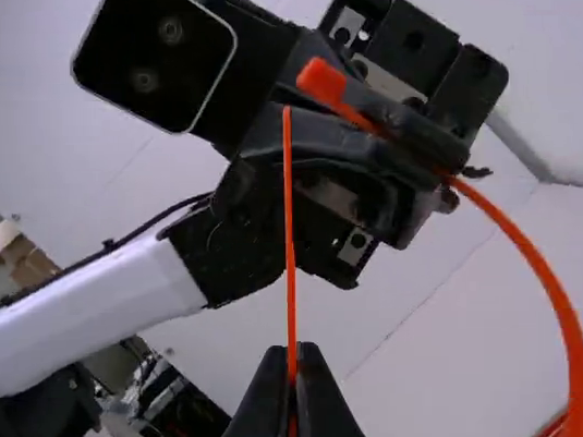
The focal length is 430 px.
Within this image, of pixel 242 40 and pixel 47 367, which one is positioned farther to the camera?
pixel 47 367

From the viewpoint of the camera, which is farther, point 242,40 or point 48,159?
point 48,159

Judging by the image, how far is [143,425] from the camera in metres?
1.743

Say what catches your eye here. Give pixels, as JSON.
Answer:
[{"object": "cable tie", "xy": [567, 310]}]

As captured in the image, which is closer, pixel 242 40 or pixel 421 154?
pixel 421 154

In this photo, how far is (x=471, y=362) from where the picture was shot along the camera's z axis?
0.625 metres

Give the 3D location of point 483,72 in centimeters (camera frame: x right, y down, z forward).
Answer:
(6.5, -4.9, 14.2)

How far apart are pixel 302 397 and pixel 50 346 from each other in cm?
27.0

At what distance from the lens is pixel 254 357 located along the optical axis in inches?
34.13

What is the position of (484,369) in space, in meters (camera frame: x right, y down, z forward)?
(0.268, 0.211, 0.593)

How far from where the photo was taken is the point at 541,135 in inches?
29.50

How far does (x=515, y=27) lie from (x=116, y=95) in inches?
24.37

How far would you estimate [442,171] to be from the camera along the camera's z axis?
0.080 meters

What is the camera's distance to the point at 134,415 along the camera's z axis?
69.47 inches

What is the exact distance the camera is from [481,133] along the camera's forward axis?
0.817 metres

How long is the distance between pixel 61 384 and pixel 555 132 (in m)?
0.774

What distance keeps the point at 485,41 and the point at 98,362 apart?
6.179 feet

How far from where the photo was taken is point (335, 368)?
0.871 meters
